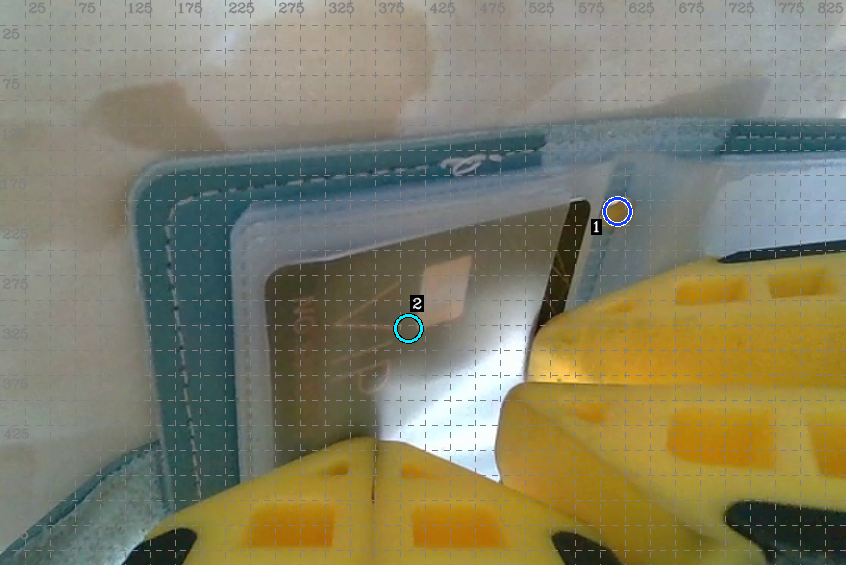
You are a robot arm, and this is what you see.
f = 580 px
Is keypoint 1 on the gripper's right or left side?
right
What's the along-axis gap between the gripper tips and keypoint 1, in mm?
25
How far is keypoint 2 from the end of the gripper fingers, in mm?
26
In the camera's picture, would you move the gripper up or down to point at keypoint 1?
up
